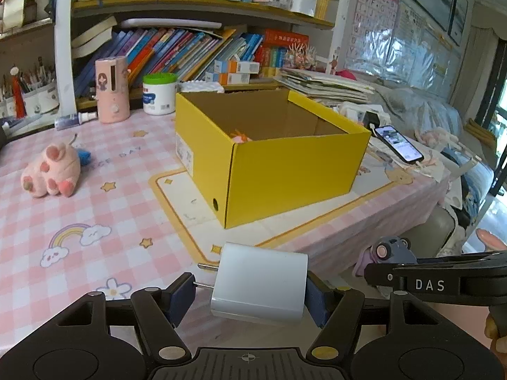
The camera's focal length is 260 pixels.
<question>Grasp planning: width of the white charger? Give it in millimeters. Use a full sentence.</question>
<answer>For the white charger, the width is 47 mm.</answer>
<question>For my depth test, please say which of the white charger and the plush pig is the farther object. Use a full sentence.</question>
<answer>Seen from the camera, of the white charger and the plush pig the further one is the plush pig.</answer>
